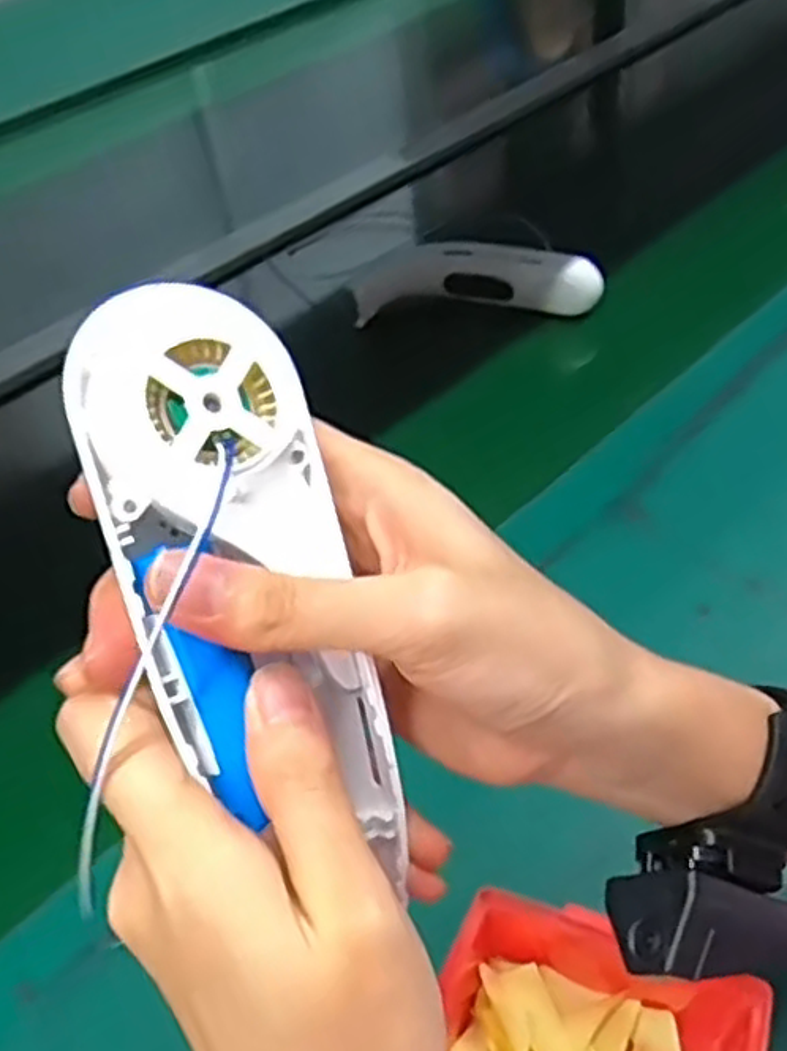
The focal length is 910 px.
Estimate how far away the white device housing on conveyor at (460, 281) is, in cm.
73.6
